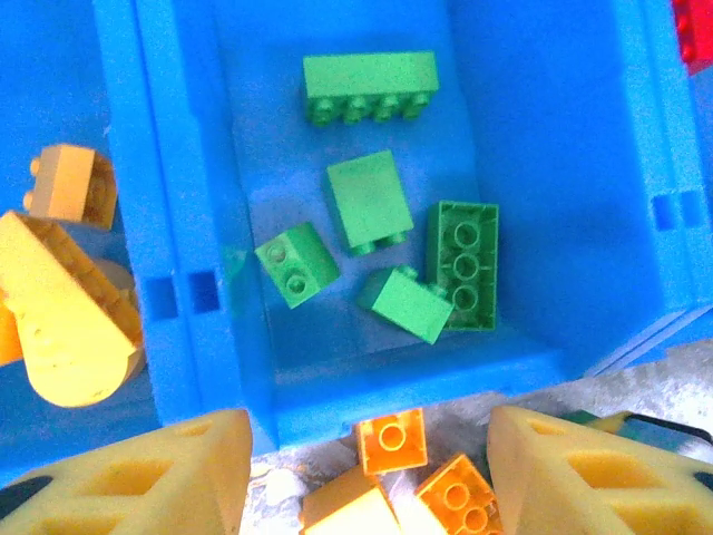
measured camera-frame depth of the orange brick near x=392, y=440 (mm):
216
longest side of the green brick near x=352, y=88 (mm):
63
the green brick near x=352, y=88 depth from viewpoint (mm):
201
